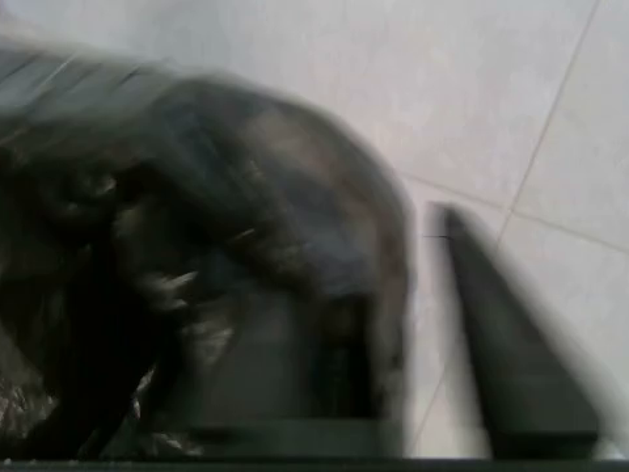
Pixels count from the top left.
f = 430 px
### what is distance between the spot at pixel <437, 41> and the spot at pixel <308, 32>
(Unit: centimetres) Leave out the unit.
12.0

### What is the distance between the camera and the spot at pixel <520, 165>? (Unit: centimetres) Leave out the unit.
33.3

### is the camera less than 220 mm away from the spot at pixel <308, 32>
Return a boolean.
false

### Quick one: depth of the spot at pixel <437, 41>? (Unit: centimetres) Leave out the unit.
35.5

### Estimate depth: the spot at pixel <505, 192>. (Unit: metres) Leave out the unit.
0.339

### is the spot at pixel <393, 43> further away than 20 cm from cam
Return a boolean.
true

